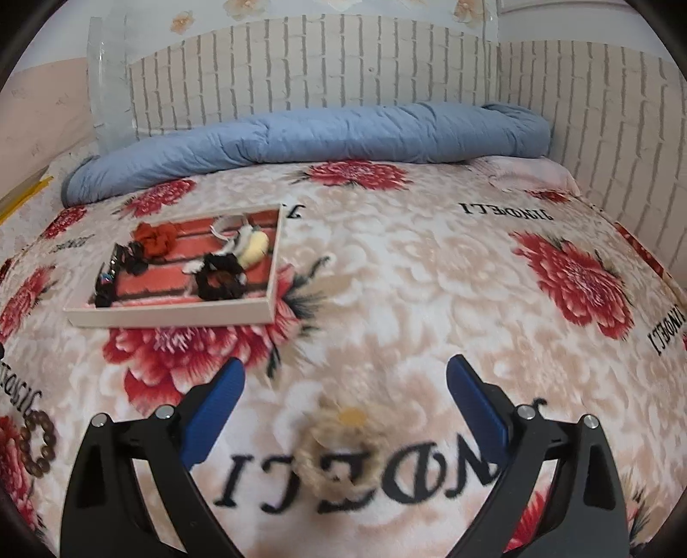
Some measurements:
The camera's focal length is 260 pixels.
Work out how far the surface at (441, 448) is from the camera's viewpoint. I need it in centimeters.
Approximately 16.1 centimeters.
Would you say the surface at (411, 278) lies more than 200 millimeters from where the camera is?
Yep.
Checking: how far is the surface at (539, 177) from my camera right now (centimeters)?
I'd estimate 63.4 centimeters.
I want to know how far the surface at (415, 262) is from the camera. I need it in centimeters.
Roughly 34.3 centimeters from the viewpoint.
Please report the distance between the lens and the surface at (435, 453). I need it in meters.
About 0.159 meters.
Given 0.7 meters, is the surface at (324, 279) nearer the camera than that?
Yep.
